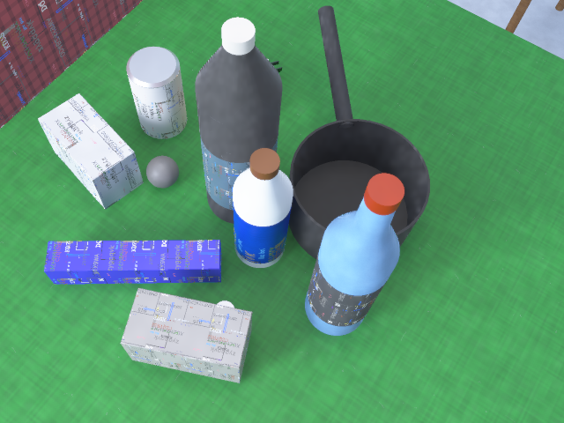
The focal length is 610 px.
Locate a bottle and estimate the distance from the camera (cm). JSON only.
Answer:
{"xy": [235, 111], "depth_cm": 58.7}

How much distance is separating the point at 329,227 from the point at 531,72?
54.3cm

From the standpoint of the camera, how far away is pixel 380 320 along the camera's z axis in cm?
75.3

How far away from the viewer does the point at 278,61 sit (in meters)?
0.894

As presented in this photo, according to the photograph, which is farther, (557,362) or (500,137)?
(500,137)

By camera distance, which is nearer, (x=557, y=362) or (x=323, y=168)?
(x=557, y=362)

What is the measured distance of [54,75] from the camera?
3.739 ft

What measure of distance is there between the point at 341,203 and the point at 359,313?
0.195m

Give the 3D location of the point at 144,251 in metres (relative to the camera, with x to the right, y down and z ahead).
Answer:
(-0.165, 0.048, 0.726)

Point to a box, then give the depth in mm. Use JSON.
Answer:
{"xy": [133, 262], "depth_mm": 719}

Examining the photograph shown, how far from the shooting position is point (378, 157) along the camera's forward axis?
82.4cm

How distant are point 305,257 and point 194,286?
146 mm

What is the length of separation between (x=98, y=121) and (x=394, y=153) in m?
0.382

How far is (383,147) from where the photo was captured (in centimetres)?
80.1

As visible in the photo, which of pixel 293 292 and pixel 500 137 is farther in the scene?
pixel 500 137

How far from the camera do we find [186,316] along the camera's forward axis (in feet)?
2.165

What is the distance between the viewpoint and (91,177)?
0.730 m

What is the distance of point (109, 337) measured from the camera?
724 millimetres

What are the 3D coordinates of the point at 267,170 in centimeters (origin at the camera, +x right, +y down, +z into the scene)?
(-1.4, -4.0, 59.9)

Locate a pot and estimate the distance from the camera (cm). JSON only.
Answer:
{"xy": [350, 161], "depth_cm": 84.9}
